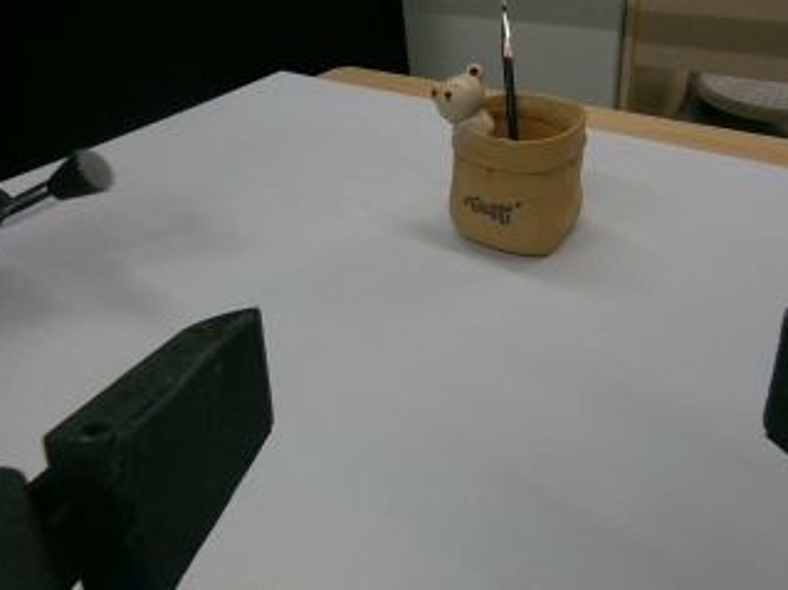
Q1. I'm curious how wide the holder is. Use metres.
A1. I'd say 0.074 m.

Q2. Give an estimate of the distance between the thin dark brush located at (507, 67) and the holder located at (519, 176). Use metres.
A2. I'd say 0.083 m.

